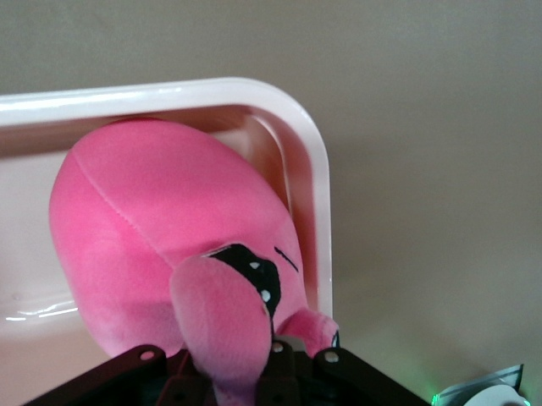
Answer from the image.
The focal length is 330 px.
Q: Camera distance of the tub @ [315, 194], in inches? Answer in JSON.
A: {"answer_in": 8.3}
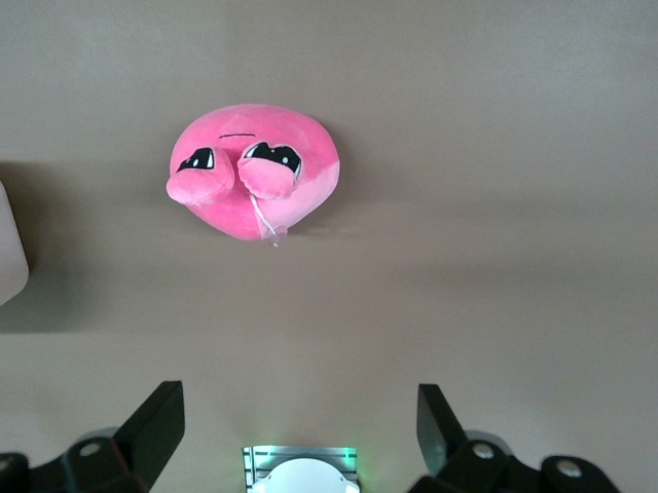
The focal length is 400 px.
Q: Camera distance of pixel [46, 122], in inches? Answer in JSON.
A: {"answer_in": 19.9}
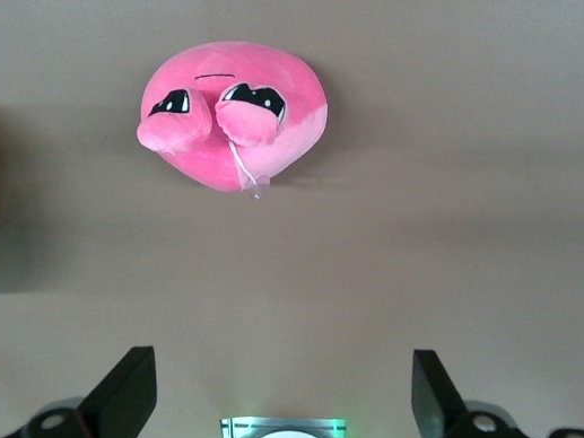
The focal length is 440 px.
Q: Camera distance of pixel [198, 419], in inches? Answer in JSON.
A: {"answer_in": 28.0}
